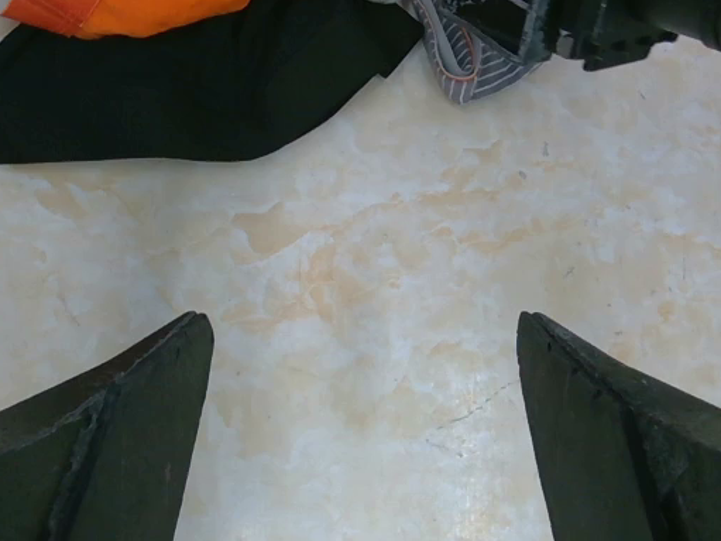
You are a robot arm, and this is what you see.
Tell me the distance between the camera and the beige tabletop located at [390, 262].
36.4 cm
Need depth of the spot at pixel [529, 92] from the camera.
40.3 cm
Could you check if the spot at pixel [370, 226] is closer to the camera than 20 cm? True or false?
False
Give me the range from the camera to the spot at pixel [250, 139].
33.2 cm
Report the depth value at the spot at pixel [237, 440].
33.0 cm
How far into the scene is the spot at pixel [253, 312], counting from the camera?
34.3 cm
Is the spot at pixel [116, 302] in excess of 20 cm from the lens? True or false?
True
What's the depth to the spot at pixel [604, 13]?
23.4 cm
